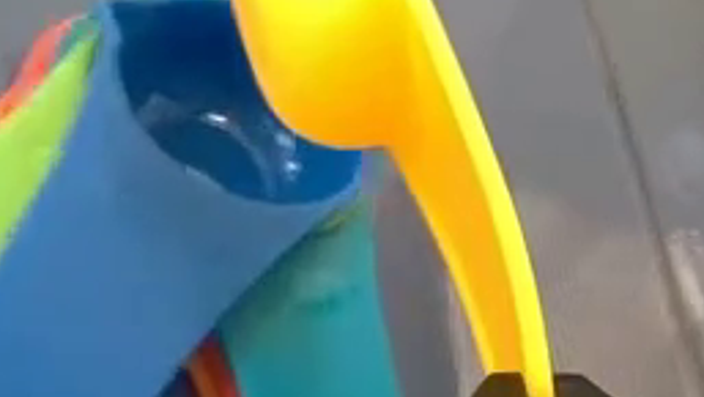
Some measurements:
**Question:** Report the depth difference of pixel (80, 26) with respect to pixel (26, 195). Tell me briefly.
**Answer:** Roughly 3.4cm.

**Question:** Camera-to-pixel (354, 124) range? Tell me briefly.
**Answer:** Roughly 13.5cm from the viewpoint.

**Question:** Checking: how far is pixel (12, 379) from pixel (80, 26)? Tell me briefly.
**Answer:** Straight line: 8.1cm.

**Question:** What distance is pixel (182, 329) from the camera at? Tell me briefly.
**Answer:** Somewhere near 14.9cm.

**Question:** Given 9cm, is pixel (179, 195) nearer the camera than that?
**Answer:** no

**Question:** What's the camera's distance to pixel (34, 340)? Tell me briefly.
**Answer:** Looks like 13.6cm.

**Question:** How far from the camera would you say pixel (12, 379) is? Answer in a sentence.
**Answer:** The camera is 13.3cm from pixel (12, 379).

